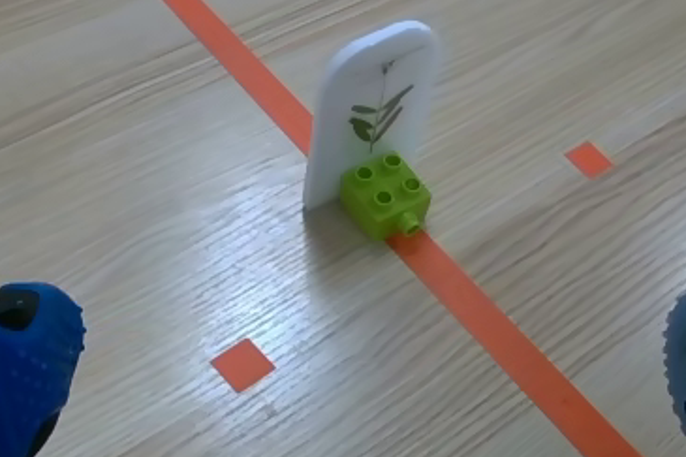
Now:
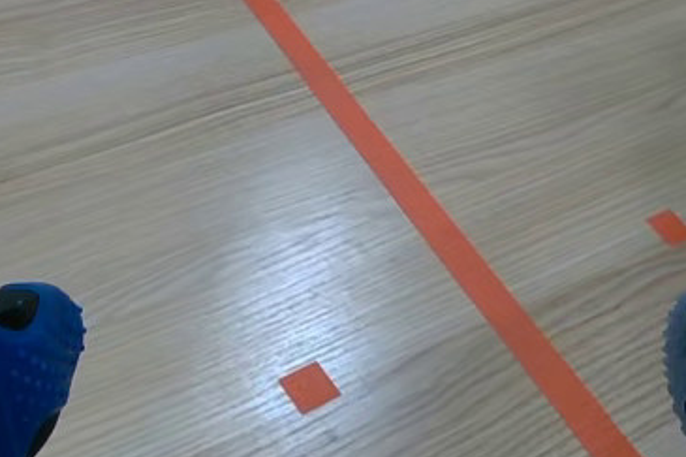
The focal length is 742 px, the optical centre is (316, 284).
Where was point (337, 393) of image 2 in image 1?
[271, 367]
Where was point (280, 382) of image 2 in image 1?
[213, 363]
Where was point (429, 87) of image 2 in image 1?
[337, 43]
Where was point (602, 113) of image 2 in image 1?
[513, 51]
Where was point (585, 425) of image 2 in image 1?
[522, 368]
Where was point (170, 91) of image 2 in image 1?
[69, 75]
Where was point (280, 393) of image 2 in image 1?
[214, 375]
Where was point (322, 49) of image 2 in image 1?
[223, 15]
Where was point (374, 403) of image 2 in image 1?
[310, 372]
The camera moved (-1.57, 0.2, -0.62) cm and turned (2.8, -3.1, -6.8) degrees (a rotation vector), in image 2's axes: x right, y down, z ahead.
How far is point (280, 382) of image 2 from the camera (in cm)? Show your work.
Same point in image 1: (213, 363)
Lens distortion: small
Corrected for the turn = (213, 363) rotated by (-2.8, 3.1, 6.8) degrees = (242, 389)
Parallax in x = 242 − 280 = -38 px
Pixels from centre = 242 − 316 = -74 px
Depth = (focal length × move right − pixels from centre × move ahead) ÷ parallax = (742 × (-1.57) − (-74) × (-0.62)) ÷ (-38) = (-1164.94 − 45.88) ÷ (-38) = -1210.82 ÷ (-38) = 31.9 cm
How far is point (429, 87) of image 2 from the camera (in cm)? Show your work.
Same point in image 1: (337, 43)
Lens distortion: small
Corrected for the turn = (337, 43) rotated by (-2.8, 3.1, 6.8) degrees = (403, 88)
Parallax in x = 403 − 429 = -26 px
Pixels from centre = 403 − 316 = 87 px
Depth = (focal length × move right − pixels from centre × move ahead) ÷ parallax = (742 × (-1.57) − 87 × (-0.62)) ÷ (-26) = (-1164.94 − (-53.94)) ÷ (-26) = -1111 ÷ (-26) = 42.7 cm
